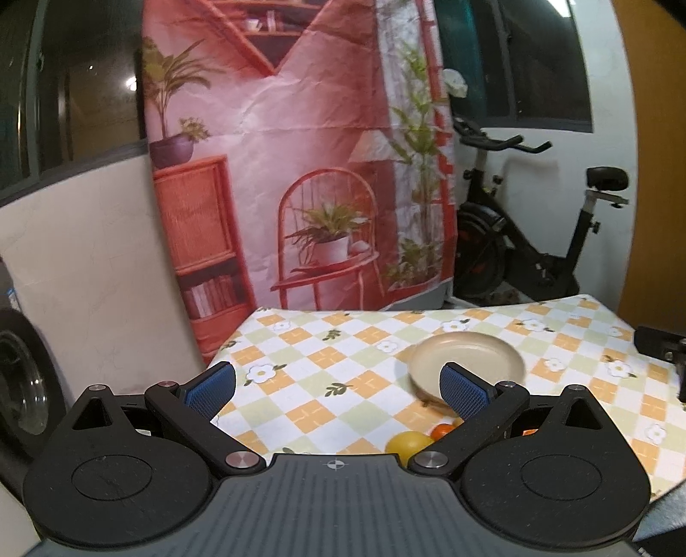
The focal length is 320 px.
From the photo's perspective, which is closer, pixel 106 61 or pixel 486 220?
pixel 106 61

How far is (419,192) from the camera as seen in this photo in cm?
128.7

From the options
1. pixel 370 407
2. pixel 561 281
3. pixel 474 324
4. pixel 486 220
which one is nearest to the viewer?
pixel 370 407

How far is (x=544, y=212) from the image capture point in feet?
4.506

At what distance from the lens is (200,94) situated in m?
0.711

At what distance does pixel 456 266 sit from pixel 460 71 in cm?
130.6

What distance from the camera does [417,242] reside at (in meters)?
1.358

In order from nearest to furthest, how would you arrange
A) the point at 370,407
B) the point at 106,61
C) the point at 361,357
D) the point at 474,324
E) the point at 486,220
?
the point at 370,407 < the point at 361,357 < the point at 474,324 < the point at 106,61 < the point at 486,220

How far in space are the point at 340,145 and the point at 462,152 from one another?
2.550 feet

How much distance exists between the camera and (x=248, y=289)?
3.173 feet

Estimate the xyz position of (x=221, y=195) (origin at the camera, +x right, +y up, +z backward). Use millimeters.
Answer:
(-323, 267, -840)

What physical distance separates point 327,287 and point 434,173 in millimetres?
700

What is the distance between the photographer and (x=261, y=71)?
782mm

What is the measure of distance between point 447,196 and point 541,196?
54.3 centimetres

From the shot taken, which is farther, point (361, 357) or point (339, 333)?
point (339, 333)

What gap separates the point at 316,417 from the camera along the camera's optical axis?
44.3cm

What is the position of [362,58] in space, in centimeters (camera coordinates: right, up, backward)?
(9.5, 84.5, -94.6)

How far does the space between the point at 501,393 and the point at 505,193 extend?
1793mm

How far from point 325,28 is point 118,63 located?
0.806 m

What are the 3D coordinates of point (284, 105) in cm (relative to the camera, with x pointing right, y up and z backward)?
(-16.0, 56.7, -86.1)

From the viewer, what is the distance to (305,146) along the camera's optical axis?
94.4 cm

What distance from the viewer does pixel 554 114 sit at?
1.195m

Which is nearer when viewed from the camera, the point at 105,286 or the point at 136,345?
the point at 105,286
